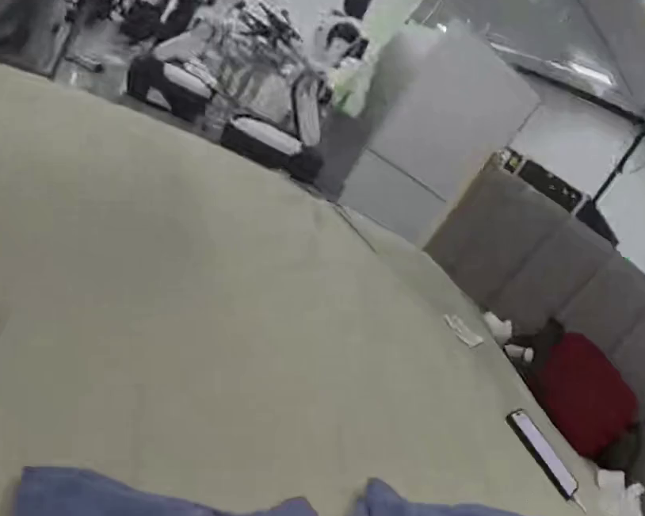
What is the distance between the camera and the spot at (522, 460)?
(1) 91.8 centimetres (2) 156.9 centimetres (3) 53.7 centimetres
3
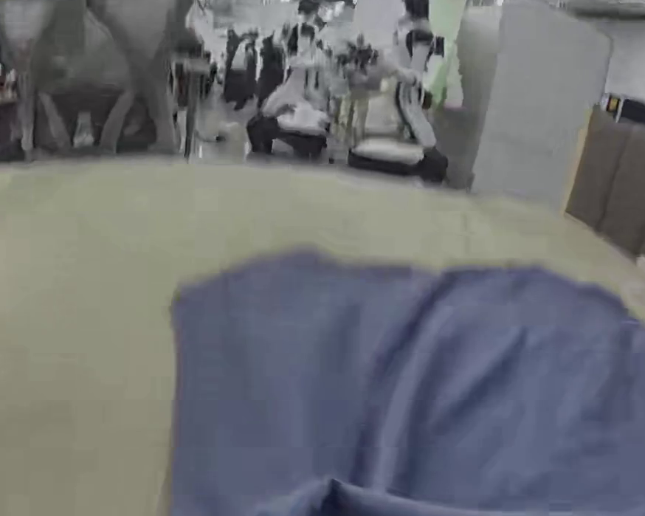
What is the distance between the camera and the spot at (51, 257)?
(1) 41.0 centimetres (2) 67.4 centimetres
1
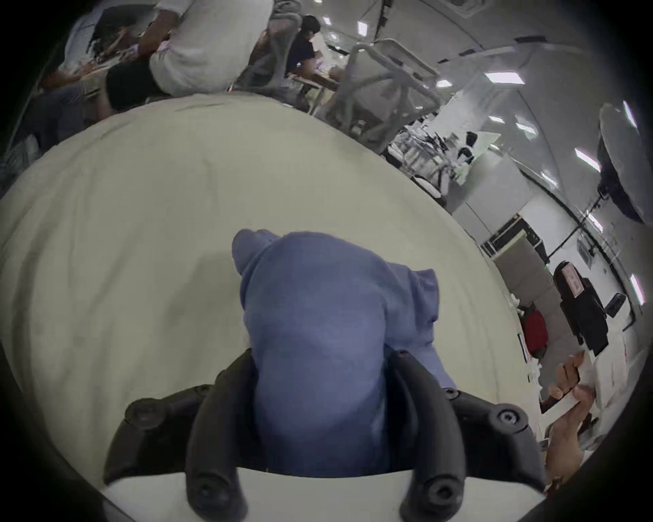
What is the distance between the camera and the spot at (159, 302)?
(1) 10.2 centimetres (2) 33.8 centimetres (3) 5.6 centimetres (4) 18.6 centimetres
1
